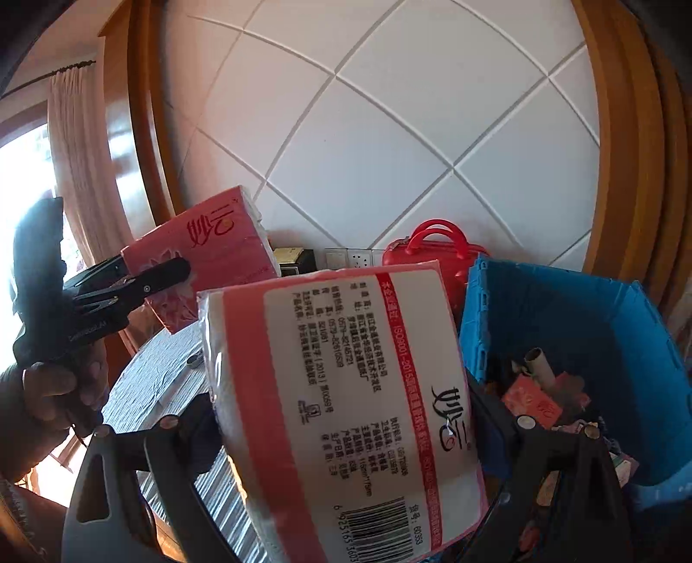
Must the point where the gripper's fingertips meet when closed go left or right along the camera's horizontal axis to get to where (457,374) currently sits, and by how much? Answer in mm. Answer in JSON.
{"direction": "right", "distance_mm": 38}

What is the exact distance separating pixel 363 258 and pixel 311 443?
811mm

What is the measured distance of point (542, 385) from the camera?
17.26 inches

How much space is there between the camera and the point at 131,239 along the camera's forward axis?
4.501ft

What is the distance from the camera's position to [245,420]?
69 millimetres

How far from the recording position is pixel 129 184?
0.836 metres

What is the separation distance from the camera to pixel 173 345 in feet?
2.708

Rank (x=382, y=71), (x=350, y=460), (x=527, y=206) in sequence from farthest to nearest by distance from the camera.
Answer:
(x=527, y=206), (x=382, y=71), (x=350, y=460)

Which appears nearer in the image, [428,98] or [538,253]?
[428,98]

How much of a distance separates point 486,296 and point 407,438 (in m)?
0.332

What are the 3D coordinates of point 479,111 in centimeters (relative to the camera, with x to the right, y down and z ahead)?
(34.5, -46.9, 50.0)

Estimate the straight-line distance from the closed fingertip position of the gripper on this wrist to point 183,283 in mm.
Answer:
144

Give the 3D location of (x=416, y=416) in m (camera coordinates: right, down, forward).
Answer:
(0.023, 0.039, 0.077)

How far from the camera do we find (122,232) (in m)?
1.345

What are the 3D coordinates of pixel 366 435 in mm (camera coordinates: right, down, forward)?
(6, 43, 73)

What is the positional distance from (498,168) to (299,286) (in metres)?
0.725

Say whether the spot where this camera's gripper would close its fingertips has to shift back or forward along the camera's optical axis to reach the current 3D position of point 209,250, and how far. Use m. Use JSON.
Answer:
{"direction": "forward", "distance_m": 0.048}

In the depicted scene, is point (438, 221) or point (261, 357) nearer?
point (261, 357)

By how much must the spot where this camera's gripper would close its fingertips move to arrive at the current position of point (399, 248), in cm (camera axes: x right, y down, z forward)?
(14.1, -15.5, 54.9)

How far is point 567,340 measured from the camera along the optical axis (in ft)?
1.420

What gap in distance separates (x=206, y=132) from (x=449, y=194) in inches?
35.10

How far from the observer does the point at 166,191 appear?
853 mm

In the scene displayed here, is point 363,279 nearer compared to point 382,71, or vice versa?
point 363,279

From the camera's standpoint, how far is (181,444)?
2.42 inches

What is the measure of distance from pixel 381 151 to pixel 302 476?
753mm

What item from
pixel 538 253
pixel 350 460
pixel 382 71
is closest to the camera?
pixel 350 460

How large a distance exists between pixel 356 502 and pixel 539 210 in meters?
0.804
